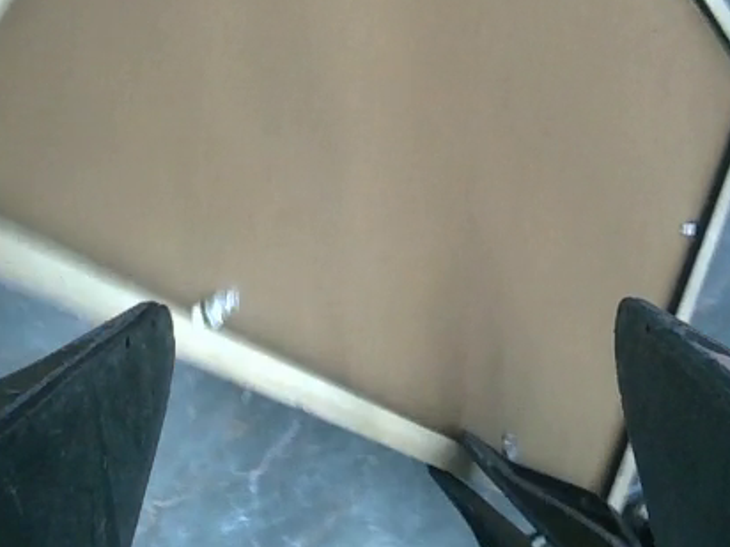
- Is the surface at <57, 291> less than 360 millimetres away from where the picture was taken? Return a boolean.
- True
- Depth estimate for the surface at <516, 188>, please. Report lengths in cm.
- It's roughly 38.8 centimetres from the lens.
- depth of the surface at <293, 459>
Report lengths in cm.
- About 37.2 centimetres from the camera.
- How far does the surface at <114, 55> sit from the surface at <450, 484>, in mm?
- Roughly 243 millimetres.
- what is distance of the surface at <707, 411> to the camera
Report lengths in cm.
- Roughly 10.3 centimetres from the viewpoint.
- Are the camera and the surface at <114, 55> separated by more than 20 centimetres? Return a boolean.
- True
